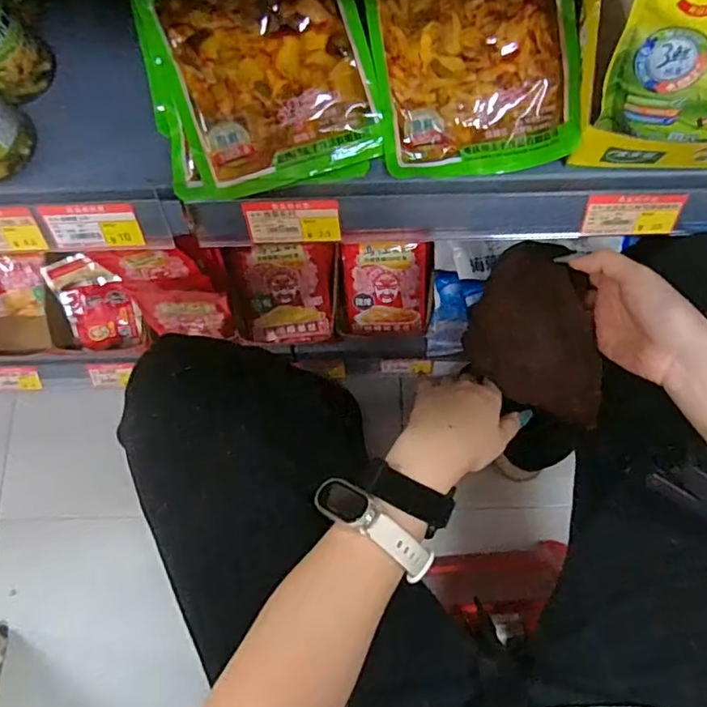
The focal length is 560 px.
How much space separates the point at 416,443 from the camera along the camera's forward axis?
1.190ft

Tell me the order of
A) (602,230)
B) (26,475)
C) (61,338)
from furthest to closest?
(26,475), (61,338), (602,230)

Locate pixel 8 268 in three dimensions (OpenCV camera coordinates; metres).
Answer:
(-0.453, -0.117, 0.779)

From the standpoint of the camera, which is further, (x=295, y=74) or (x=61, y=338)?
(x=61, y=338)

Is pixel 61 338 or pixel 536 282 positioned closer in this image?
pixel 536 282

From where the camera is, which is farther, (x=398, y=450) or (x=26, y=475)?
(x=26, y=475)

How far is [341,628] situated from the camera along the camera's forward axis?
354 millimetres

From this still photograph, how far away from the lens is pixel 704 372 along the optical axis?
0.33 metres

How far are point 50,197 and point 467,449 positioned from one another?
0.38 m

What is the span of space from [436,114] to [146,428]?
30.8 cm

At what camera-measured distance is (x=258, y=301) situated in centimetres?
71.6

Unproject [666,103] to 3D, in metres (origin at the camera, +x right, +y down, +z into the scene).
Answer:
(0.195, -0.155, 0.322)

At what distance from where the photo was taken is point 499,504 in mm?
781

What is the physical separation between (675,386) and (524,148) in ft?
0.62

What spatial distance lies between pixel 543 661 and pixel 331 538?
0.18 m

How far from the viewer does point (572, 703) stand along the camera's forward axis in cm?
37.5

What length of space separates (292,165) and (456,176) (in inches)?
4.55

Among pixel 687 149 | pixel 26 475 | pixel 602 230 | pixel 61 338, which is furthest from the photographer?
pixel 26 475

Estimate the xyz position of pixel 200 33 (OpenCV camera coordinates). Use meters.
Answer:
(-0.100, -0.213, 0.367)

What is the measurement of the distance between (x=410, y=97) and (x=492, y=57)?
61 millimetres

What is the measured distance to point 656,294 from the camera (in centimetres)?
33.4

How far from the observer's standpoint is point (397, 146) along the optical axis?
385 millimetres

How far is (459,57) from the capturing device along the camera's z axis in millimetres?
361
